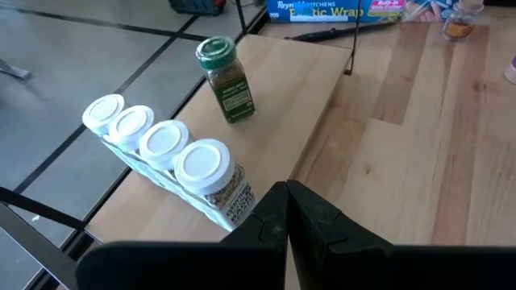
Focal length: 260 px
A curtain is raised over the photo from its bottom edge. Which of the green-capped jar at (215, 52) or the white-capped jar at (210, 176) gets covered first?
The white-capped jar.
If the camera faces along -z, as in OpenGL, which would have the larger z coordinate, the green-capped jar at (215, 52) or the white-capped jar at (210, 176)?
The white-capped jar.
